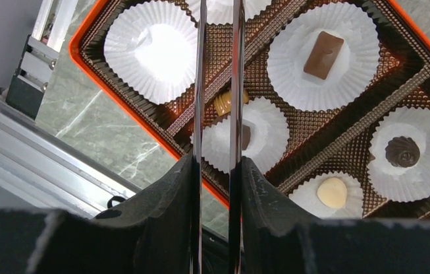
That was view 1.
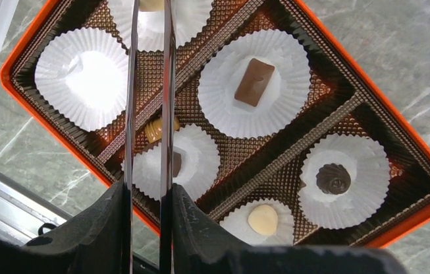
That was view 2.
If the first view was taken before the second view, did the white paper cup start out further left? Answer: no
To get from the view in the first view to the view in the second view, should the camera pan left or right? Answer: right
